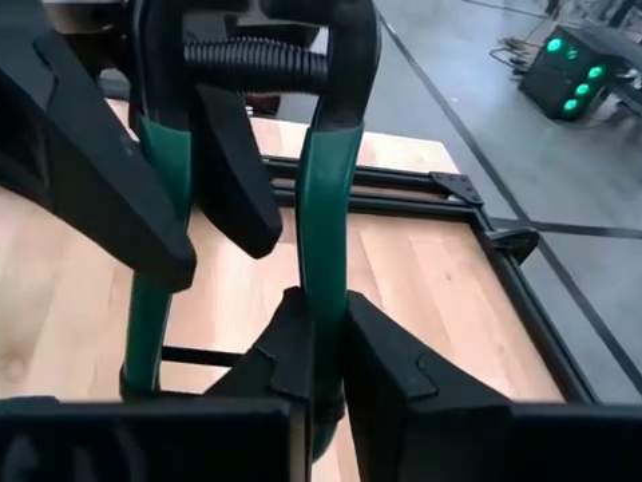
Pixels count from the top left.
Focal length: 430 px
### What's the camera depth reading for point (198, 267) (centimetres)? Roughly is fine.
42

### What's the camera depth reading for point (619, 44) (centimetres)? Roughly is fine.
283

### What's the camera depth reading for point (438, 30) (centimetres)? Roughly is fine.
367

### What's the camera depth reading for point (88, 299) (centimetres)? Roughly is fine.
36

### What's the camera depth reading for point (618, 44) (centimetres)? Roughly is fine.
282

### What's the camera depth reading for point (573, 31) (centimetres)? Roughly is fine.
285

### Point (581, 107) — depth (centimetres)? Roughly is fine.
295

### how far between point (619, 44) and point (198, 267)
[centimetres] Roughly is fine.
336

